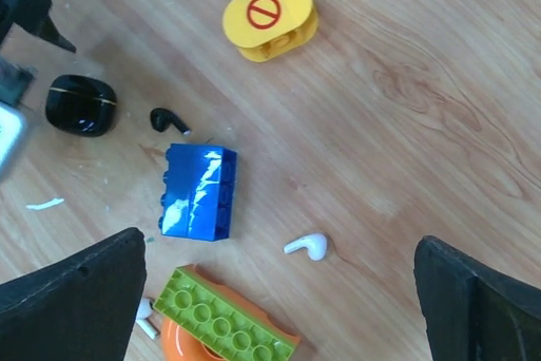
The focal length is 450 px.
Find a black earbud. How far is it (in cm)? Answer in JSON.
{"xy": [162, 118], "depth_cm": 33.7}
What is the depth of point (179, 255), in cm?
33.9
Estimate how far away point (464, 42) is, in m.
0.313
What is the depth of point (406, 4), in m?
0.320
